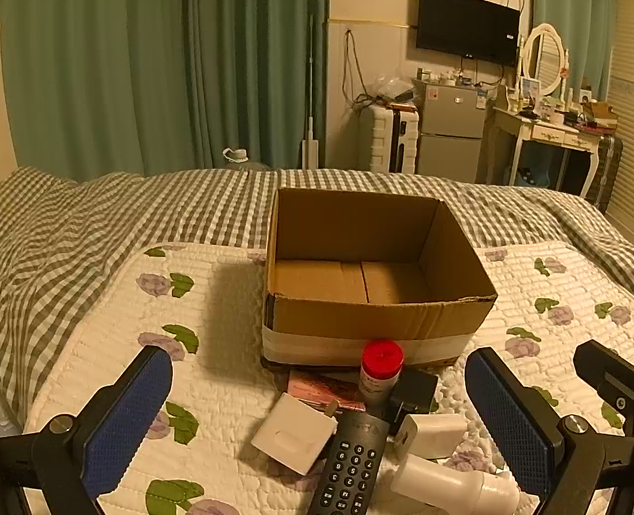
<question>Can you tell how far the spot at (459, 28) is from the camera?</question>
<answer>About 176 centimetres from the camera.</answer>
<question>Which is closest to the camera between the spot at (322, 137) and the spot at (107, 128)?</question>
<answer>That's the spot at (107, 128).</answer>
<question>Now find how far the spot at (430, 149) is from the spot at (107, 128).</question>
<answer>It comes to 167 centimetres.</answer>
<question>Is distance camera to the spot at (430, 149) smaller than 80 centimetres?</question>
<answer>no</answer>
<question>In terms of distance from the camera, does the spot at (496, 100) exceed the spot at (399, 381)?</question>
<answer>yes</answer>
